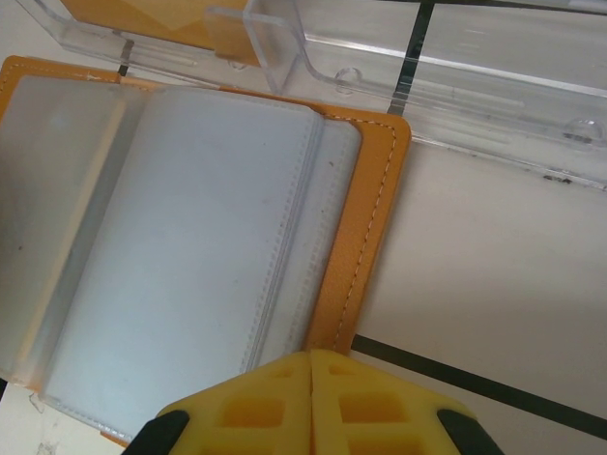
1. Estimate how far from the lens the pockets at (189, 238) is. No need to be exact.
4 inches
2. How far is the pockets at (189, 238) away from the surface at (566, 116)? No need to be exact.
4 inches
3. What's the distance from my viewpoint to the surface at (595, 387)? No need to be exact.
3 inches
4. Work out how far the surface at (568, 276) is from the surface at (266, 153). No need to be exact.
3 inches
